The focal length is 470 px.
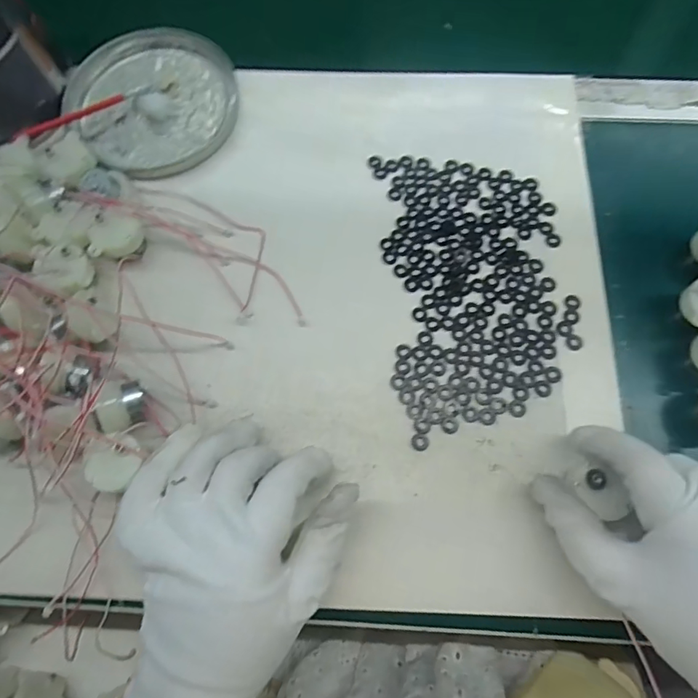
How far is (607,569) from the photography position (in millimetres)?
221

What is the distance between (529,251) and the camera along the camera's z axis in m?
0.321

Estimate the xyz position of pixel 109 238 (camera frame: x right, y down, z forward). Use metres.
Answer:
(-0.158, -0.073, 0.308)

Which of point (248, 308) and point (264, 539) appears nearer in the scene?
point (264, 539)

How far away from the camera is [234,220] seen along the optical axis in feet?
1.090

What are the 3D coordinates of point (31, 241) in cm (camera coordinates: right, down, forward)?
(-20.8, -7.0, 30.5)

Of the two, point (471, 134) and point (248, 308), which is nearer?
point (248, 308)

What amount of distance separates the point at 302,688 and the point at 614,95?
1.619ft

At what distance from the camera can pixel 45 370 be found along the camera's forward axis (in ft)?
0.858

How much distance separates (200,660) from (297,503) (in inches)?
3.16

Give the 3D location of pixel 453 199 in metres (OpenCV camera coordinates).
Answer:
(0.075, -0.108, 0.336)

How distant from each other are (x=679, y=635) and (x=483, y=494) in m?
0.105

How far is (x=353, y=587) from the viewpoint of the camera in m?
0.263

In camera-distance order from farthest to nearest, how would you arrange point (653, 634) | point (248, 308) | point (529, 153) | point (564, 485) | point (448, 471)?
point (529, 153) > point (248, 308) > point (448, 471) > point (564, 485) > point (653, 634)

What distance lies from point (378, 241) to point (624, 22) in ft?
2.755

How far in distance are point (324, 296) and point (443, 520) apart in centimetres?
15.9

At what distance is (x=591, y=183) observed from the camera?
0.337 m

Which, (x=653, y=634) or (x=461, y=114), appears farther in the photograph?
(x=461, y=114)

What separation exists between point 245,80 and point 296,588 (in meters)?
0.358

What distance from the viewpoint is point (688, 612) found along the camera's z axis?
0.201m

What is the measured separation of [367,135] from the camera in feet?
1.162

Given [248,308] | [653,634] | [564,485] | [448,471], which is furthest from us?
[248,308]

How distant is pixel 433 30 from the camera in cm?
89.2
